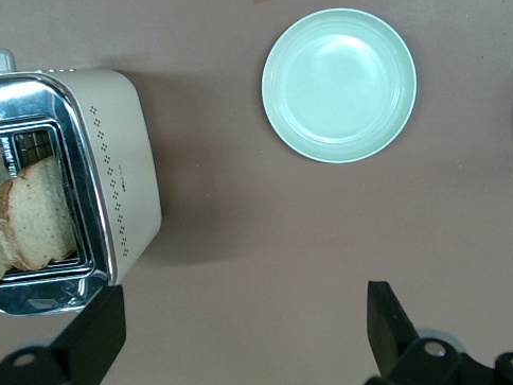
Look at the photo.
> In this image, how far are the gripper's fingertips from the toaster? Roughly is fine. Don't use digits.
three hundred millimetres
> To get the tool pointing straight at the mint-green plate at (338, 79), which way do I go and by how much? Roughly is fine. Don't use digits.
right: ninety-four millimetres / up: one hundred five millimetres
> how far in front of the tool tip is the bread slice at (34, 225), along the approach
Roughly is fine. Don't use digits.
two hundred twenty millimetres
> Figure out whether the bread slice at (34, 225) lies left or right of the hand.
left
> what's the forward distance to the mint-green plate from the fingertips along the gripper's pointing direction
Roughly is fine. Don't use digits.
three hundred ninety-one millimetres
